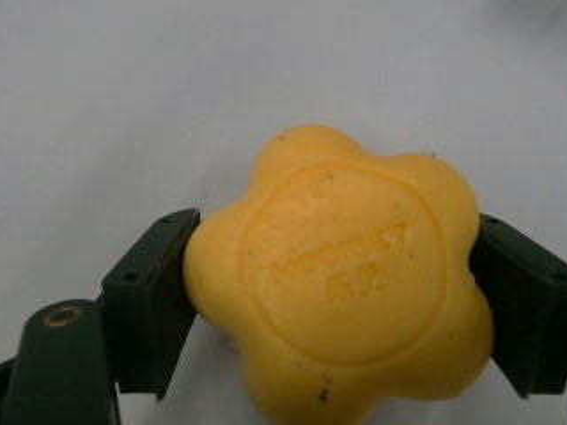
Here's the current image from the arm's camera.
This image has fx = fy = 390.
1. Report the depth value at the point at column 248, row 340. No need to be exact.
0.07 m
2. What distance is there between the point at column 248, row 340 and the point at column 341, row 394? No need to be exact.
0.02 m
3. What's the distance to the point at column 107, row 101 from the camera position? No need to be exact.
0.13 m
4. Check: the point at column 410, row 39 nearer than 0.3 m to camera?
yes
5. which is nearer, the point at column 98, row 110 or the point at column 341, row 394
the point at column 341, row 394
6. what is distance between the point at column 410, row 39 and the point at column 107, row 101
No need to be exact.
0.11 m
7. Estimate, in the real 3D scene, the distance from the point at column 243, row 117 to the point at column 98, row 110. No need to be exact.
0.05 m
